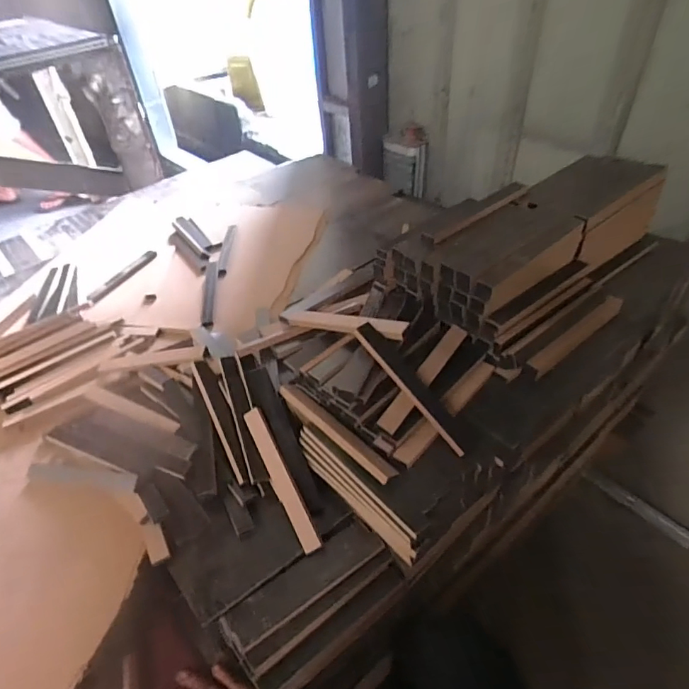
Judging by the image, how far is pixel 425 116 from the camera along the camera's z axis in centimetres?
125.4

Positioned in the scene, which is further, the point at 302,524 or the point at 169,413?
the point at 169,413

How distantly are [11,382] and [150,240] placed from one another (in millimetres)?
450

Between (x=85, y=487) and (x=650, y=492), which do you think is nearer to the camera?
(x=85, y=487)

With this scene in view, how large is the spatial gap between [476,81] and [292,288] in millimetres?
671

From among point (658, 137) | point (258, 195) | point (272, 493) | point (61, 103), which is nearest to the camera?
point (272, 493)

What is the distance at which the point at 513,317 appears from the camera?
1.785 feet

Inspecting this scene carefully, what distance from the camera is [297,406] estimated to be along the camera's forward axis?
527mm

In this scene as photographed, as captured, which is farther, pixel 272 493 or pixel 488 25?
pixel 488 25

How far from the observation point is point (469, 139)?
1.209 metres

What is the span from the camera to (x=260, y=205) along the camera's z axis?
113.4 cm

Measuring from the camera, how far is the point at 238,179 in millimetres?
1259

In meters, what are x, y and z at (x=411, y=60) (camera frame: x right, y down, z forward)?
(0.157, -0.668, 1.213)

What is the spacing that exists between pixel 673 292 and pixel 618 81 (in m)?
0.470

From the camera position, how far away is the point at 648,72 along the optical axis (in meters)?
0.851

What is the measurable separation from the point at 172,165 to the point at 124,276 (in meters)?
2.022

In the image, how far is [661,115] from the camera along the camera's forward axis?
2.811 feet

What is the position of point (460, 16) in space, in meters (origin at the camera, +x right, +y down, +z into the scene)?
(0.241, -0.680, 1.083)

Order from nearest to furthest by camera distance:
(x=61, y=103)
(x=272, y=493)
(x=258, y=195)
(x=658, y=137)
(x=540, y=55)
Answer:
(x=272, y=493) → (x=658, y=137) → (x=540, y=55) → (x=258, y=195) → (x=61, y=103)

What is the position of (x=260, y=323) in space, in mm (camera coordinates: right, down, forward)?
(-118, -23, 652)

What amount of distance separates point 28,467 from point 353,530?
432 millimetres

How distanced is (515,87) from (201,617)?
1.135 meters

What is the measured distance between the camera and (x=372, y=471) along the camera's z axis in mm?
452
